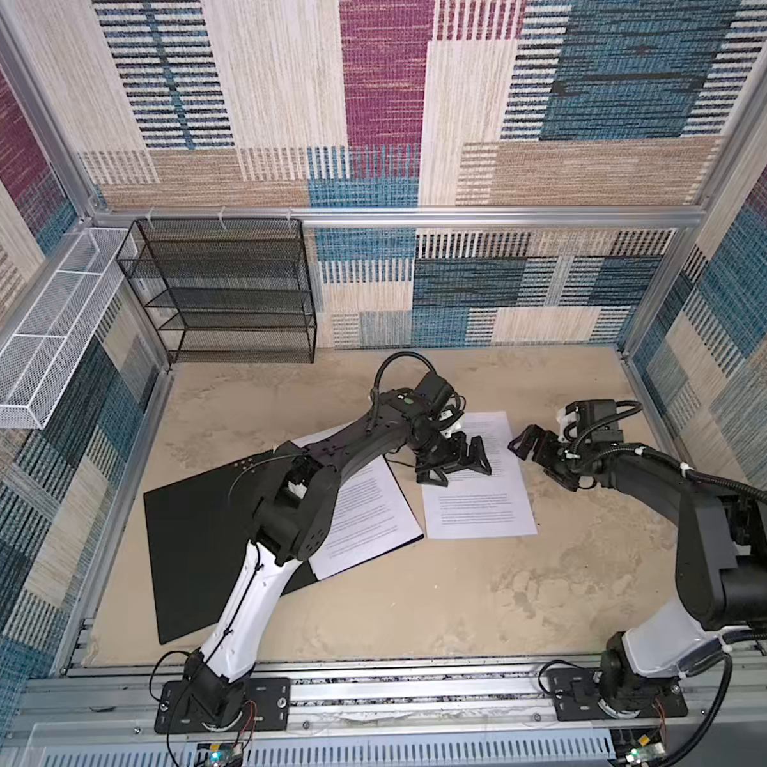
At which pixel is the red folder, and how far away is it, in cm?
(193, 518), 73.1 cm
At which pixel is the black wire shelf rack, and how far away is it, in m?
(215, 290), 1.123 m
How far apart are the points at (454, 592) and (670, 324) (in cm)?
77.2
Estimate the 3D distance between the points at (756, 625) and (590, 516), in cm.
45.8
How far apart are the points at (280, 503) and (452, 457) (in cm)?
35.1
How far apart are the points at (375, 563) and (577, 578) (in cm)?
36.5
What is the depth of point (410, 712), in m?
0.744
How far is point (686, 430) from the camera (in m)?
1.058
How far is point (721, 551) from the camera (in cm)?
47.5
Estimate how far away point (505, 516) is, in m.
0.953
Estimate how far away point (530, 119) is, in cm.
84.4
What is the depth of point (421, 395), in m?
0.820
